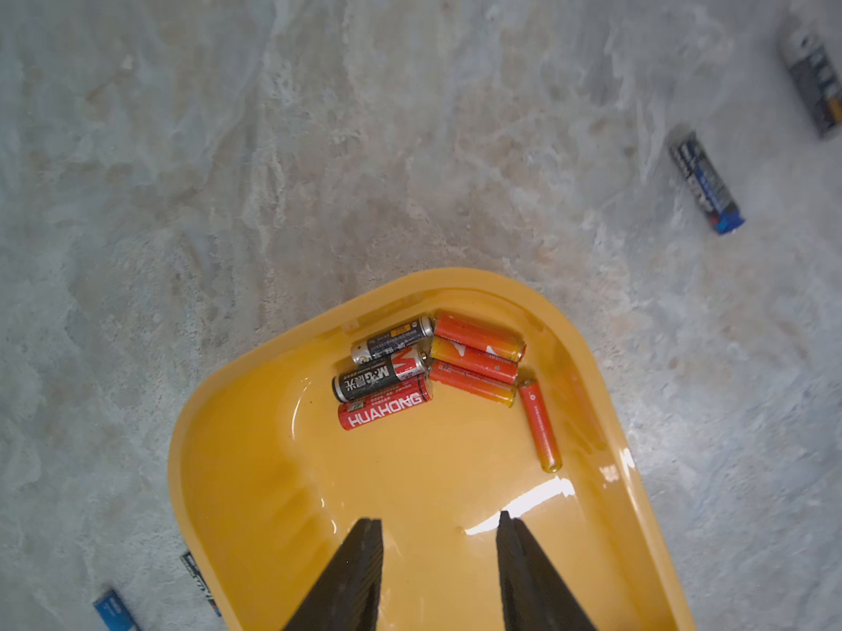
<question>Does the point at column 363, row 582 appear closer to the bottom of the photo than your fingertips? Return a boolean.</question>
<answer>True.</answer>
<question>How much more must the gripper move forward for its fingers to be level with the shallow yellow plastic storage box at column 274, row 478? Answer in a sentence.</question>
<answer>To be level with the shallow yellow plastic storage box at column 274, row 478, the gripper must still advance 61 millimetres.</answer>
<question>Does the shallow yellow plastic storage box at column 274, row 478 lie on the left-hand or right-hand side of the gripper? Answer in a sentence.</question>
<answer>With respect to the fingers, the shallow yellow plastic storage box at column 274, row 478 is located on the left.</answer>
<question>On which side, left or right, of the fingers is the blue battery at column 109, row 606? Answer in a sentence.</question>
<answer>The side of the gripper that the blue battery at column 109, row 606 is on is the left.</answer>
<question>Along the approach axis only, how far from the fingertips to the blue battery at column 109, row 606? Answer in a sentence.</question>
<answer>Along where the gripper points, the separation between its tips and the blue battery at column 109, row 606 is 61 millimetres.</answer>
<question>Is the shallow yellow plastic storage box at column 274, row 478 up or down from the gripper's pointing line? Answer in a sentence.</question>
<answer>To aim directly at the shallow yellow plastic storage box at column 274, row 478, the end effector must shift, in its own frame, down.</answer>
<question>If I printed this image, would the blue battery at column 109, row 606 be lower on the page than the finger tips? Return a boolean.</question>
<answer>True.</answer>
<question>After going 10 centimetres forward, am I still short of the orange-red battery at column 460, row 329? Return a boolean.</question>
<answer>False</answer>
